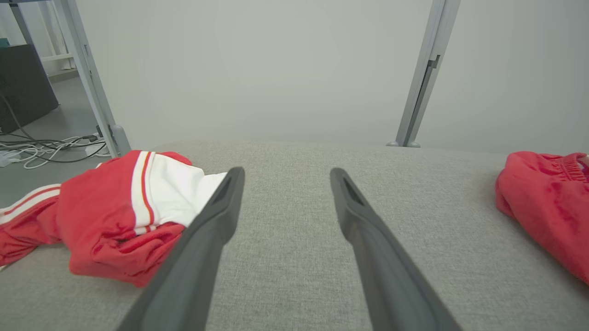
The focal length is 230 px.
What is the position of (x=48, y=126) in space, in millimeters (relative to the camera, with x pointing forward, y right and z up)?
(1283, -1466, 209)

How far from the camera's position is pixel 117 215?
0.188 m

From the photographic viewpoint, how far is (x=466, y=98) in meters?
0.637

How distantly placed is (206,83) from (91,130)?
1050mm

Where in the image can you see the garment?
[547,202]

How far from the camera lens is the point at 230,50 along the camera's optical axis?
0.626 m

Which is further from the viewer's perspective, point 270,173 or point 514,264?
point 270,173

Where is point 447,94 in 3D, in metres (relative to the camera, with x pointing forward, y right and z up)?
(0.640, 0.443, 0.193)

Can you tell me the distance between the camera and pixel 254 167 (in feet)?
1.136

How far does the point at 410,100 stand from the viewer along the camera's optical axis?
25.82 inches

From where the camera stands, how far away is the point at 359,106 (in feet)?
2.214

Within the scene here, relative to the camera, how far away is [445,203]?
27.5cm

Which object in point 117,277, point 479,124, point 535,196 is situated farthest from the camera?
point 479,124

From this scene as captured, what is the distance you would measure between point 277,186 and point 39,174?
1.291 metres

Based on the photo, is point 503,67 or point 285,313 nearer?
point 285,313

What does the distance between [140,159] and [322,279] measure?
0.869 feet

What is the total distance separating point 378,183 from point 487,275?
147 millimetres

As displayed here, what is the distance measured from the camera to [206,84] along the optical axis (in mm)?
683
